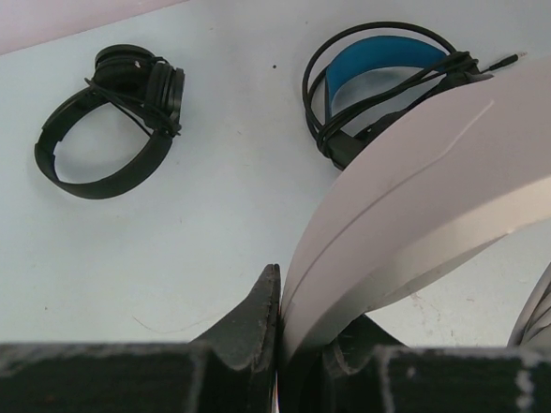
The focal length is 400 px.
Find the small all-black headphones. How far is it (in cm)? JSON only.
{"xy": [138, 83], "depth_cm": 41.2}
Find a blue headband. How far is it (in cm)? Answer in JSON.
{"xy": [378, 51], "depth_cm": 43.2}
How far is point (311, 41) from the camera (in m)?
0.48
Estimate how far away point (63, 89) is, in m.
0.48
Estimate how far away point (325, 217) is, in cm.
8.8
